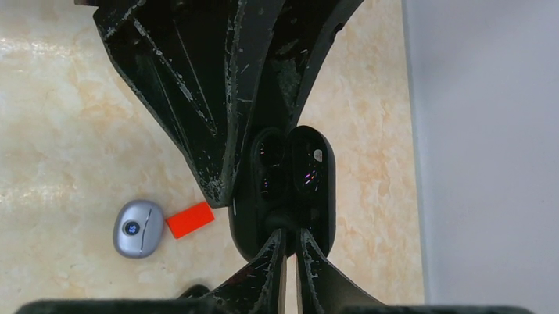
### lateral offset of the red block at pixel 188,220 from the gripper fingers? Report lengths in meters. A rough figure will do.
0.13 meters to the left, approximately.

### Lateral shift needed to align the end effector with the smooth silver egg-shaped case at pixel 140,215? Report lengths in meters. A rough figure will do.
Looks like 0.16 meters to the left.

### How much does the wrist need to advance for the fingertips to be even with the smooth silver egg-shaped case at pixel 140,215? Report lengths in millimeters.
Around 128 millimeters forward.

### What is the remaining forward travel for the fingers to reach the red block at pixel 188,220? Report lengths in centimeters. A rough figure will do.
About 15 centimeters along the axis.

